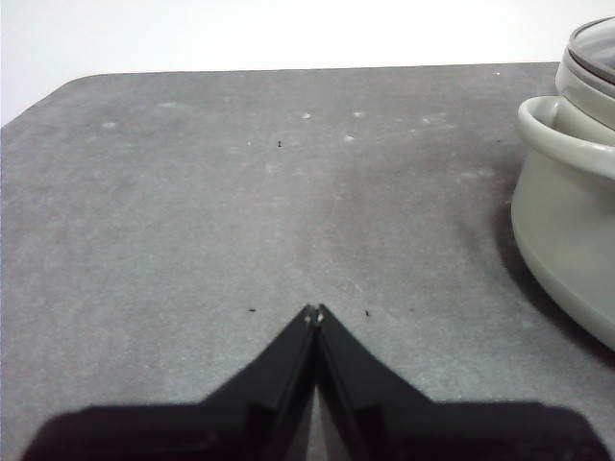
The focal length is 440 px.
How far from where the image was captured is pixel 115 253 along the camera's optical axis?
1.077 ft

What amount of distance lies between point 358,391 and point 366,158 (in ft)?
1.253

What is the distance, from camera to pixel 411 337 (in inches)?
10.12

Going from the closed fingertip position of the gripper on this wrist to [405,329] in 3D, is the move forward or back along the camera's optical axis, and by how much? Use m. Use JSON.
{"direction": "forward", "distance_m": 0.129}

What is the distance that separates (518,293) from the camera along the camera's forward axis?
0.285m

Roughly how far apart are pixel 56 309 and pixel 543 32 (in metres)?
0.742

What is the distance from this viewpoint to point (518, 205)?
285 millimetres

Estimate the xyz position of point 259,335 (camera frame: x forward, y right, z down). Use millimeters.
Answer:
(261, -33, 63)

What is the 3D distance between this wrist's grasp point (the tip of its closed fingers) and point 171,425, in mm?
81

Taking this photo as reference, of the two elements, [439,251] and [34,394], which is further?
[439,251]

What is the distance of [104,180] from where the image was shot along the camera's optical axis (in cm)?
42.1

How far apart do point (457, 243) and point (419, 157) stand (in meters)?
0.143

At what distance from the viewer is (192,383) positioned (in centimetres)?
23.5

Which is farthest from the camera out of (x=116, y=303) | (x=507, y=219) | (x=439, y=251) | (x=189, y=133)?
(x=189, y=133)

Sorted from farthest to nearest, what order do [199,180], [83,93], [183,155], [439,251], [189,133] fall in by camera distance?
[83,93] → [189,133] → [183,155] → [199,180] → [439,251]

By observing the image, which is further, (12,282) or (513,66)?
(513,66)

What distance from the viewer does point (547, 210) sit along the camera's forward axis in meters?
0.245

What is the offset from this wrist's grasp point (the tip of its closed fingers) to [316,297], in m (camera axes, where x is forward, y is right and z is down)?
(0.153, 0.001, 0.017)

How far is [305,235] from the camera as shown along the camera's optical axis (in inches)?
13.41

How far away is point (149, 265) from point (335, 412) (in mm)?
257

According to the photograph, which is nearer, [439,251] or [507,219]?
[439,251]

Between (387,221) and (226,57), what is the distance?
1.592ft

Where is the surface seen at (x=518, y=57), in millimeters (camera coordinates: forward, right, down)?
(697, 323, -277)

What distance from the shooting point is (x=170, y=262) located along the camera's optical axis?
12.49 inches

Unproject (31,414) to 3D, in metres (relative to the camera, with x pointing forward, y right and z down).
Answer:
(0.222, -0.144, 0.093)

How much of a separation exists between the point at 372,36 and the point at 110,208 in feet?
1.621

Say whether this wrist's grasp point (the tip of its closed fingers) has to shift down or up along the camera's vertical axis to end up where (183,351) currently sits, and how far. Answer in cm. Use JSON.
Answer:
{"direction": "down", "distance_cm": 4.2}
